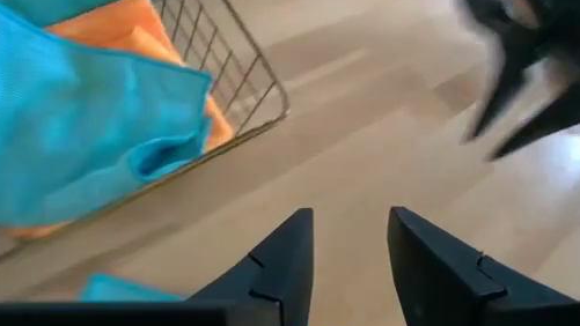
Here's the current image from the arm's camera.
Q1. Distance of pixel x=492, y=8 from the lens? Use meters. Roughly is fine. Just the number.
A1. 0.27

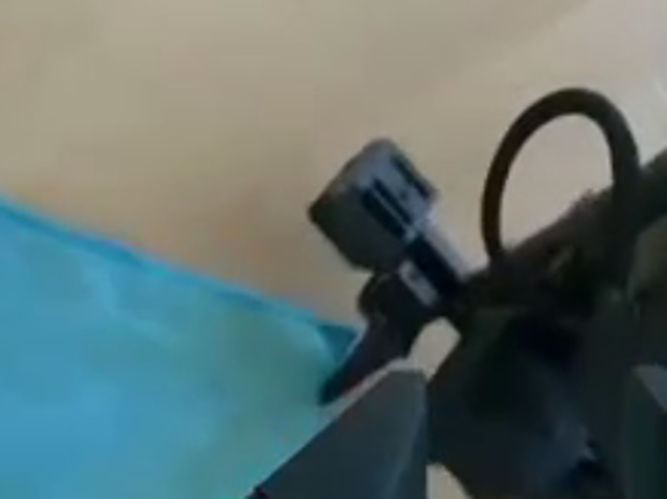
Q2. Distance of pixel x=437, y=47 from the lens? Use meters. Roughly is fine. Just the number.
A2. 0.46

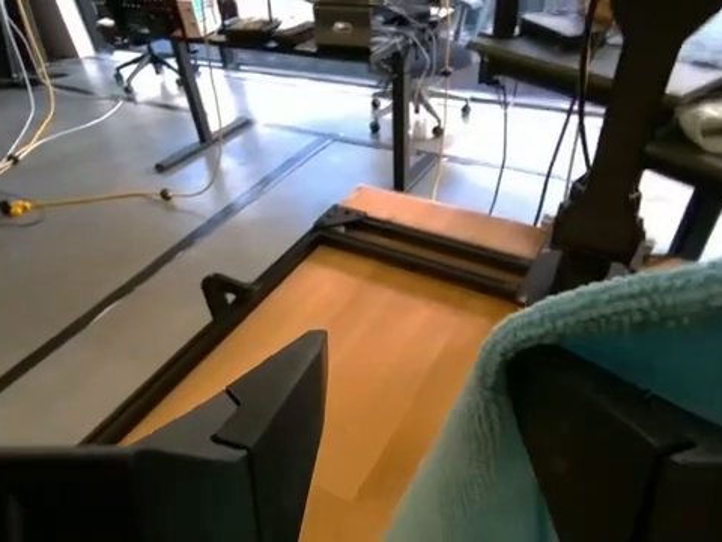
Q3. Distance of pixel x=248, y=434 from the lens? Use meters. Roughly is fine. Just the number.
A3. 0.06

